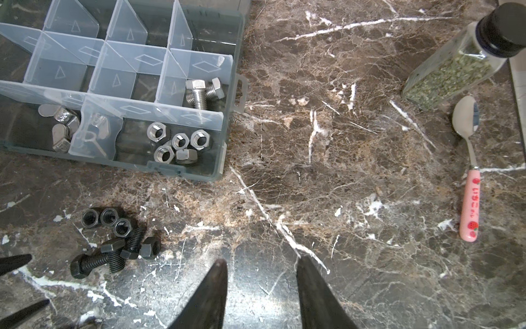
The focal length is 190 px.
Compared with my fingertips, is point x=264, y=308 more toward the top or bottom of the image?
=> Point x=264, y=308 is closer to the bottom edge than the fingertips.
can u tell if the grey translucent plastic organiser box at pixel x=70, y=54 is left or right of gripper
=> In this image, the grey translucent plastic organiser box at pixel x=70, y=54 sits on the gripper's left.
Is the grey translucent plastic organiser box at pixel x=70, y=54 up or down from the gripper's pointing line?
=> In the gripper's frame, pointing straight at the grey translucent plastic organiser box at pixel x=70, y=54 requires the gripper to move up.
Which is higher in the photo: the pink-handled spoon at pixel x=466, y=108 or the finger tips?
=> The pink-handled spoon at pixel x=466, y=108 is higher in the photo.
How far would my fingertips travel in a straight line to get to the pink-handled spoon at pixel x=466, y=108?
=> From the fingertips, the distance to the pink-handled spoon at pixel x=466, y=108 comes to 33.7 cm.
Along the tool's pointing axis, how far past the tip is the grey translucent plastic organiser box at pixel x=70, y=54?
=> The fingertips would come level with the grey translucent plastic organiser box at pixel x=70, y=54 after a forward move of 21.3 cm.
